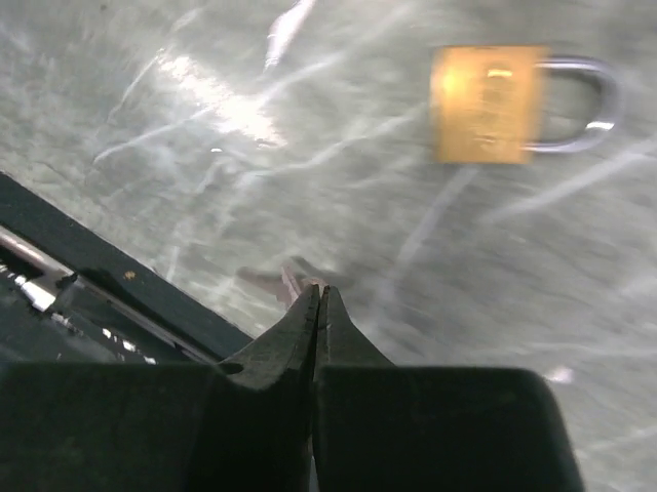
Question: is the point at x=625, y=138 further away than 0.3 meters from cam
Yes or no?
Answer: No.

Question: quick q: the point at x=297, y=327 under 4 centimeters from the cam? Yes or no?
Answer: No.

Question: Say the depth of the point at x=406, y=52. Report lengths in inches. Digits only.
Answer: 5.3

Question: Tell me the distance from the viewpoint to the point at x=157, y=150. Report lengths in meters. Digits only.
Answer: 0.157

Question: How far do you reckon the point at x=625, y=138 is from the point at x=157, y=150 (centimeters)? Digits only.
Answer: 17.1

